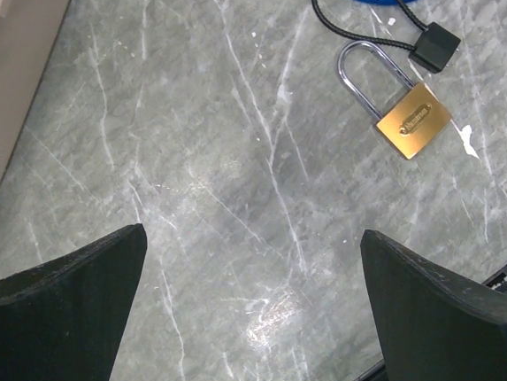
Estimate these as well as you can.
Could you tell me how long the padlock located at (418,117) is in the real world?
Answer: about 116 mm
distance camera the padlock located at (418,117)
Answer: about 344 mm
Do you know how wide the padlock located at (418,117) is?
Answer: about 48 mm
